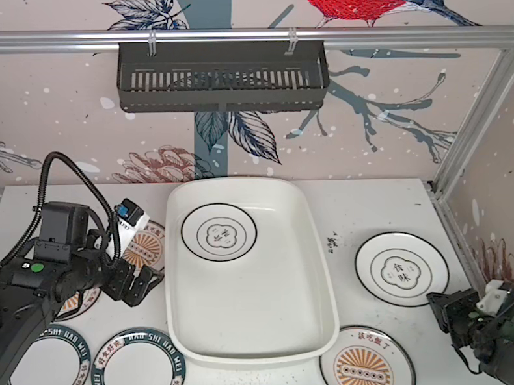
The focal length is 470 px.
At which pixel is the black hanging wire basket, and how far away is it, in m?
(151, 77), 0.956 m
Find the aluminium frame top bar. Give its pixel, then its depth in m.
(450, 37), 0.940 m
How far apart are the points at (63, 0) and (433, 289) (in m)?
0.916
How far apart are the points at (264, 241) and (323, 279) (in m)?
0.193
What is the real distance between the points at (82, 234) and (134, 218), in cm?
8.8
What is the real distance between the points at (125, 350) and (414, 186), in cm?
84.5
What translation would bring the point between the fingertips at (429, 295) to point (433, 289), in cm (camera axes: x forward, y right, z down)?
0.7, 1.3, -1.2
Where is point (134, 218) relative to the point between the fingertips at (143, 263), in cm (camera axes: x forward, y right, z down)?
-11.5, -0.2, -7.6
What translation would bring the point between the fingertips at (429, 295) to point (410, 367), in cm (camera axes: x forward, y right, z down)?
-2.1, -4.5, 13.4
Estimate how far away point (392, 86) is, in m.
1.059
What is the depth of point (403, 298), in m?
0.931
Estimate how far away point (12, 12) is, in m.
0.926
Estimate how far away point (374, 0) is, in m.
0.915
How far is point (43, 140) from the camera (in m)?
1.169
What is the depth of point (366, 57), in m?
1.006
